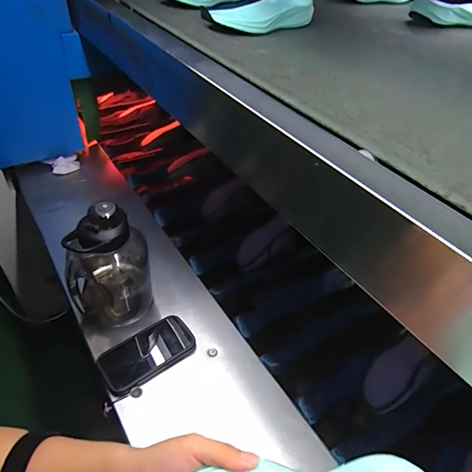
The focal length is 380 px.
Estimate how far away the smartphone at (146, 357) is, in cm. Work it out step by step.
Opposite edges: (104, 381), (190, 331)
True size across the view: about 16.8 cm
Size in pixels = sqrt((190 - 104)^2 + (381 - 331)^2) = 99 px
Depth = focal length * true size / size in pixels = 380 * 16.8 / 99 = 64.5 cm
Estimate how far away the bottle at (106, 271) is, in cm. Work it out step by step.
Opposite edges: (106, 201), (106, 326)
True size across the view: about 21.2 cm
Size in pixels = 326 - 201 = 125 px
Depth = focal length * true size / size in pixels = 380 * 21.2 / 125 = 64.4 cm
